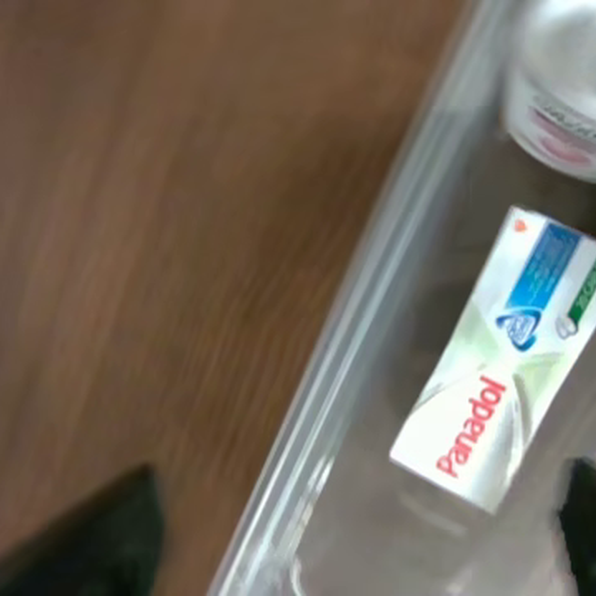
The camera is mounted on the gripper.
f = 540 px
What's the overall length of the white Panadol box? 119mm
